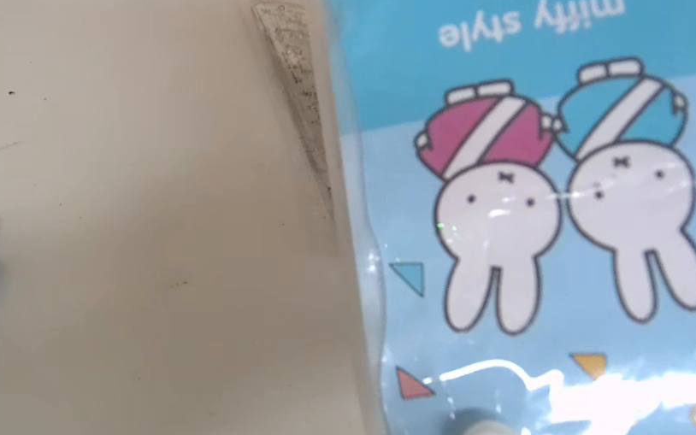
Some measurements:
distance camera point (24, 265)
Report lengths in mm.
around 244 mm
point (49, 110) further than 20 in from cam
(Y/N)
N
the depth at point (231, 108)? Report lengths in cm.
around 32.2 cm
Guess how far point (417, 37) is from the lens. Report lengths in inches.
around 4.8 in
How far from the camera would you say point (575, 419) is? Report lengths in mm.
around 116 mm
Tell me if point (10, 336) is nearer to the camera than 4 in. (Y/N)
N
